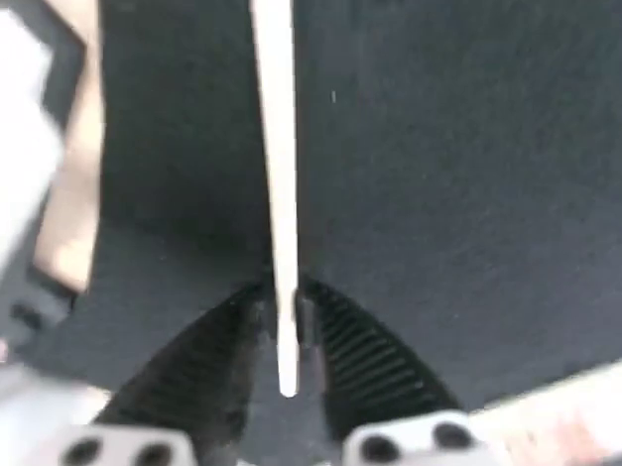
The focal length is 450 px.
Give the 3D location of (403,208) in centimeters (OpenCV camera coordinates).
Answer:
(2.5, -0.7, 12.1)

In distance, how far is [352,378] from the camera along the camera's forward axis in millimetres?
95

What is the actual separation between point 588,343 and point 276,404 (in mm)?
129

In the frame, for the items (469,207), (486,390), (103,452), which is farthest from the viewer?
(486,390)

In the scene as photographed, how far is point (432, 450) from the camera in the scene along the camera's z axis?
0.074 m

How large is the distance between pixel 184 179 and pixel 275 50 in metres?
0.045

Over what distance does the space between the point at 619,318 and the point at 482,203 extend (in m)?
0.090

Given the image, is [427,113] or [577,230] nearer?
[427,113]

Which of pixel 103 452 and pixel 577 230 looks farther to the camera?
pixel 577 230

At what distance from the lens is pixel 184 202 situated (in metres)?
0.124

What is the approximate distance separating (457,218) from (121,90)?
0.299 ft

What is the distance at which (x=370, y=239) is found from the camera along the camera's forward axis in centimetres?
12.8

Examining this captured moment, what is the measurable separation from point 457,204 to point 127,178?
0.088 meters

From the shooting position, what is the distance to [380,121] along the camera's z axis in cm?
10.2

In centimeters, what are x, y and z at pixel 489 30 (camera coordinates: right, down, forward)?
(3.6, -4.1, 9.1)

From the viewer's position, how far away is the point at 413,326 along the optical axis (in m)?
0.157

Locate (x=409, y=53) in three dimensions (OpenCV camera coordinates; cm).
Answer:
(2.0, -3.7, 9.2)

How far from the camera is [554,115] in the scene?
10.7 cm

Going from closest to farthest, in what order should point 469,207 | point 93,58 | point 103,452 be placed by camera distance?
point 103,452
point 93,58
point 469,207

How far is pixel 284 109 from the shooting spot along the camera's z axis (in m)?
0.100

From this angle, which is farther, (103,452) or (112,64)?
(112,64)

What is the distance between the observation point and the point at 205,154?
0.113 m

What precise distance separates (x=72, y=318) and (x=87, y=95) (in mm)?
87
